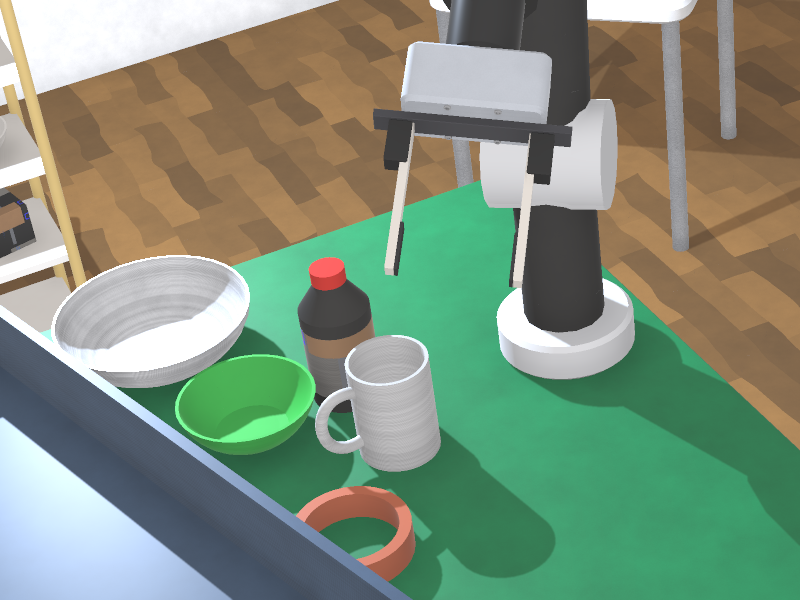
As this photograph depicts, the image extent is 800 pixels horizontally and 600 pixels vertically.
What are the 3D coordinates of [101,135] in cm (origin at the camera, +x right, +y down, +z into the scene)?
(-60.6, -33.4, 374.8)

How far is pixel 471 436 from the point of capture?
1537 mm

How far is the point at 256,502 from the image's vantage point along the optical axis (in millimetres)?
1386

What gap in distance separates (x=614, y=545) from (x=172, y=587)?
0.342 metres

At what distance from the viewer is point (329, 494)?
1462 mm

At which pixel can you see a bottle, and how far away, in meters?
(332, 326), 1.534 meters

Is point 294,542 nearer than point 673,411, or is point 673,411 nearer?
point 294,542

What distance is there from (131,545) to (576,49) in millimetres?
530

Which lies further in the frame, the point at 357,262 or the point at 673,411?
the point at 357,262

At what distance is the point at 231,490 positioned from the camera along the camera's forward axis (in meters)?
1.413

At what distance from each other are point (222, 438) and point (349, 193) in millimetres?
1894

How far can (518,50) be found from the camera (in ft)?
4.096

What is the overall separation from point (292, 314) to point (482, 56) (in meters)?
0.529

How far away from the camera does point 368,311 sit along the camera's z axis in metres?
1.552

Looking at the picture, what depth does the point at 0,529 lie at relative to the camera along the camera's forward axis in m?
1.511

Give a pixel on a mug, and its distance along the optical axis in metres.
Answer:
(387, 409), 1.475 metres

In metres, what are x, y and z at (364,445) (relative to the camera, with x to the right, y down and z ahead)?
(-0.029, 0.119, 1.513)

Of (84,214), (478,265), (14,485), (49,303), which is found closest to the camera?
(14,485)

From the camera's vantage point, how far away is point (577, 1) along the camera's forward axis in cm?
144.7
